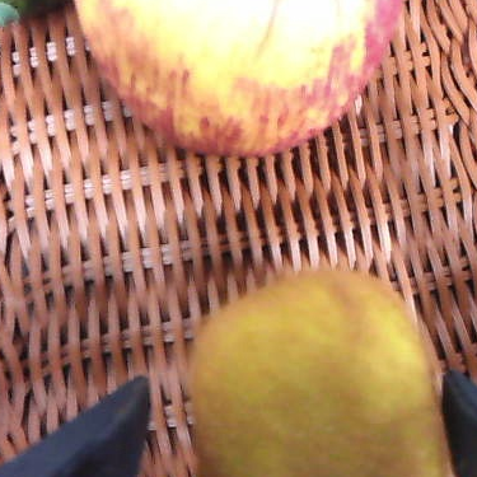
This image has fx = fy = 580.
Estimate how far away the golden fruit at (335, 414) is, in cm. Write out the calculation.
Physical size ≈ 4.8 cm
Opposite edges: (195, 425), (440, 407)
Apparent size = √((440 − 195)² + (425 − 407)²) = 246 px
Depth = focal length × physical size ÷ apparent size = 580 × 4.8 ÷ 246 = 11.3 cm
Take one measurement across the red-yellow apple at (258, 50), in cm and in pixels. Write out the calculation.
Physical size ≈ 6.1 cm
Opposite edges: (92, 50), (384, 50)
Apparent size = 384 − 92 = 292 px
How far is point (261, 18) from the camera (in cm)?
10.3
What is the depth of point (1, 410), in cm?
14.3
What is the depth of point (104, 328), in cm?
15.5
